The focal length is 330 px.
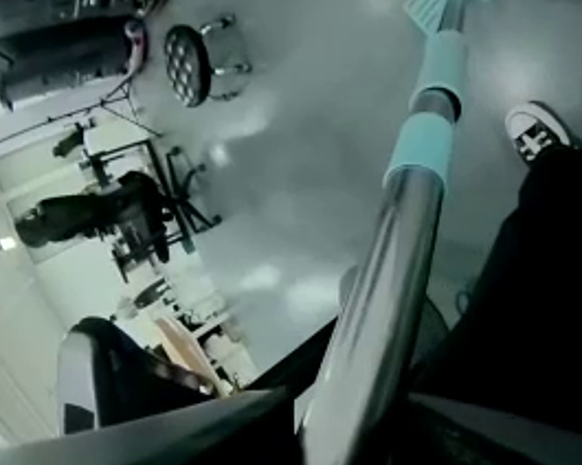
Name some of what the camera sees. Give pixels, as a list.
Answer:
- handle (383, 257)

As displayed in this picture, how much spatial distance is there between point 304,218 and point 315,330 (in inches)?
31.15

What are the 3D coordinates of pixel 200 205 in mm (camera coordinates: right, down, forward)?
(-679, -204, 2483)

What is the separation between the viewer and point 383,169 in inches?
39.33

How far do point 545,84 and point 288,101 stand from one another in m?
0.880

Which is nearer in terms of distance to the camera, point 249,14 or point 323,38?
point 323,38

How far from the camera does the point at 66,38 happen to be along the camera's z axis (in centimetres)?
175.2

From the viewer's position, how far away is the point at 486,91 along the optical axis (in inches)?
25.41

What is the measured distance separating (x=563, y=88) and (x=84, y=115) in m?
2.717

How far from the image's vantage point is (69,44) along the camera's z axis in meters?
1.778

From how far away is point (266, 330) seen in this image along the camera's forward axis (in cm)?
264.6

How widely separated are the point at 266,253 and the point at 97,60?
172.4cm

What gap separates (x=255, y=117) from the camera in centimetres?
141.7

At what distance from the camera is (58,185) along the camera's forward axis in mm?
6663

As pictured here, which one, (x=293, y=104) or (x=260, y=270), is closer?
(x=293, y=104)

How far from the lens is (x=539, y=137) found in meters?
0.548

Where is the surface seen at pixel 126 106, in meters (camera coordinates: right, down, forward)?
(-1.292, -0.962, 2.394)

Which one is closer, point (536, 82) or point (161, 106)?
point (536, 82)
